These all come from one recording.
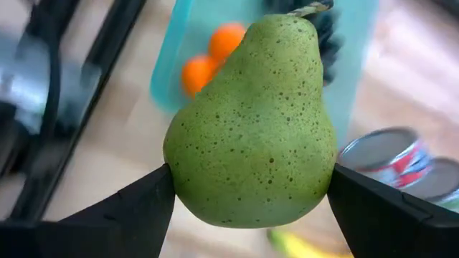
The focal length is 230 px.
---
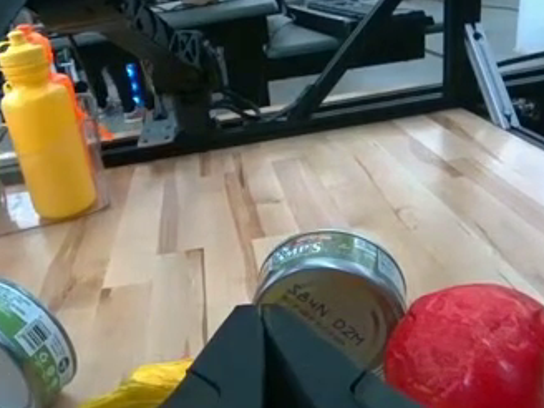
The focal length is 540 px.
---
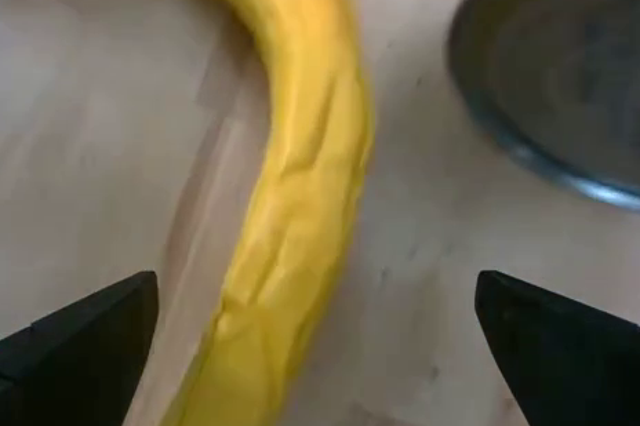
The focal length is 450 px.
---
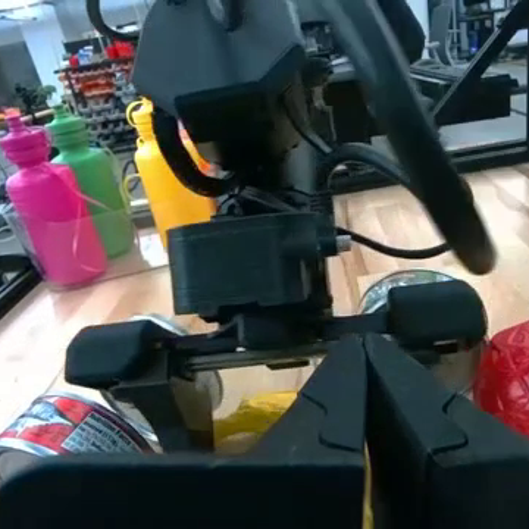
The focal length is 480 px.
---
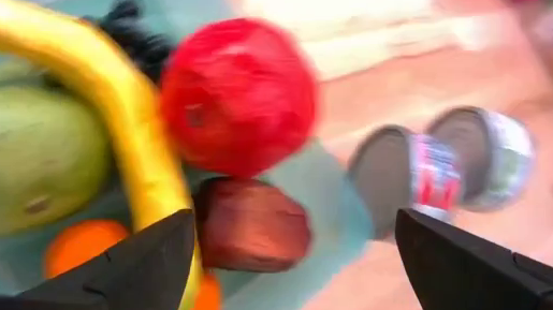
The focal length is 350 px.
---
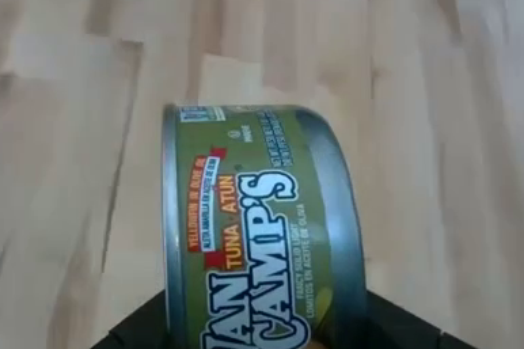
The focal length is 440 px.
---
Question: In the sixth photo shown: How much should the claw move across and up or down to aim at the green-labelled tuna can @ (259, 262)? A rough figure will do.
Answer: Left 0 centimeters, up 2 centimeters.

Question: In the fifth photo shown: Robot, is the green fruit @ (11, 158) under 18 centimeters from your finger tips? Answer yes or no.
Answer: Yes.

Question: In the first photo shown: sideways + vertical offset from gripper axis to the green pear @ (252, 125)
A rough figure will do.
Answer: Left 0 centimeters, up 3 centimeters.

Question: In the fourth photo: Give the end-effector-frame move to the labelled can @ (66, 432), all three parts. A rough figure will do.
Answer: Left 12 centimeters, down 9 centimeters, forward 8 centimeters.

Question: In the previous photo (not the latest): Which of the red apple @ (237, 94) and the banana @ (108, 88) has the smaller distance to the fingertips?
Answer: The red apple.

